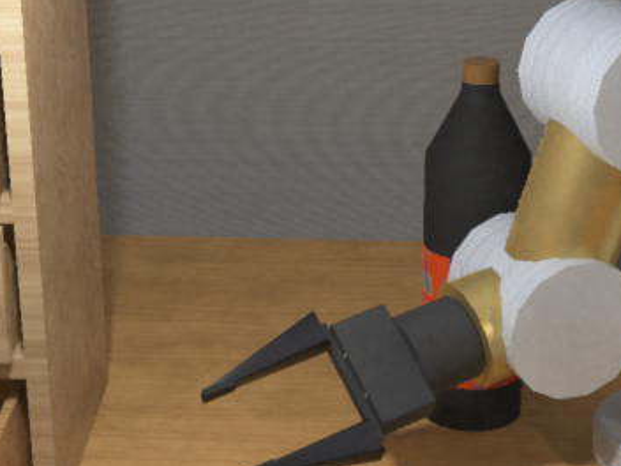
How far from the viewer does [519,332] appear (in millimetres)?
1117

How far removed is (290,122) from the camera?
186.1 centimetres

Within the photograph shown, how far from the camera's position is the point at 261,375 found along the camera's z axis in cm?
113.2

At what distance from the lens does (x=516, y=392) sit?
130.2 cm

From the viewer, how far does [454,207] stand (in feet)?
4.033

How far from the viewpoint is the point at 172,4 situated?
182.1cm

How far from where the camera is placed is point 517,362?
1126 millimetres

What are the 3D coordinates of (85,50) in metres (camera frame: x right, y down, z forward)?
(-0.187, -0.152, 1.266)

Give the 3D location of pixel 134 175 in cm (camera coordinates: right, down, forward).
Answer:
(-21.9, -7.2, 190.1)

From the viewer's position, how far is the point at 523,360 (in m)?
1.127

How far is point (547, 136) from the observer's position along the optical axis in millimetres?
1123
